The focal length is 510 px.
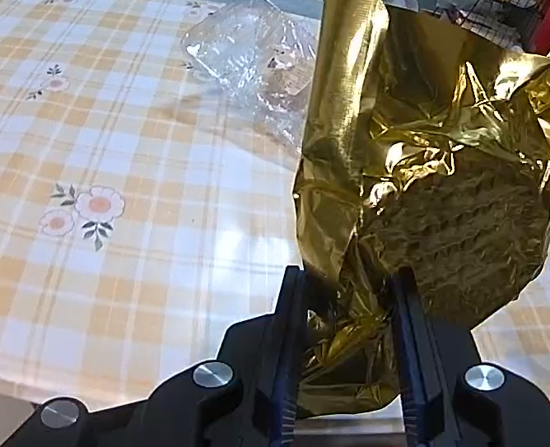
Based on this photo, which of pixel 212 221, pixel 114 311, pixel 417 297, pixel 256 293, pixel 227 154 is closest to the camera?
pixel 417 297

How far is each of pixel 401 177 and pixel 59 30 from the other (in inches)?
22.80

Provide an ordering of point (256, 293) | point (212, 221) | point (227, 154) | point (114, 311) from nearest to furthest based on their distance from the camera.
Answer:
point (114, 311)
point (256, 293)
point (212, 221)
point (227, 154)

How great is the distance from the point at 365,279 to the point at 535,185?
50 mm

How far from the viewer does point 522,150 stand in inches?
4.42

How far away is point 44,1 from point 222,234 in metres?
0.465

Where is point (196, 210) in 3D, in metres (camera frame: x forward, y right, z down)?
(0.397, -0.062, -0.010)

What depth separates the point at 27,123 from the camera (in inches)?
16.68

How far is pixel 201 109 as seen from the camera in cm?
49.2

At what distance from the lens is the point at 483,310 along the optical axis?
133mm

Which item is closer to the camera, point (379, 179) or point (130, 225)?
point (379, 179)

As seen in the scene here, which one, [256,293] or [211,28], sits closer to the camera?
[256,293]

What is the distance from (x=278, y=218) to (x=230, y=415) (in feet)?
1.087

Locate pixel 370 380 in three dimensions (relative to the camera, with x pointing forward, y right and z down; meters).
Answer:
(0.130, 0.024, 0.043)

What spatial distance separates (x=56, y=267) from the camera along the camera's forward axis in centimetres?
33.1

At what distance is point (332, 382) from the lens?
12.9 centimetres

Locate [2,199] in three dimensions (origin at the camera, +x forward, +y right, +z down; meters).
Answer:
(0.358, -0.216, -0.011)

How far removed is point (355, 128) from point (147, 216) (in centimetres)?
30.3

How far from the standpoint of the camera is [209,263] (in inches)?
14.39

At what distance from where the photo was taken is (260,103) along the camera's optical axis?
0.488 metres

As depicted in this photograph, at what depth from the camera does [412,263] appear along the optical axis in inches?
4.46

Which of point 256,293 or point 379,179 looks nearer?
point 379,179
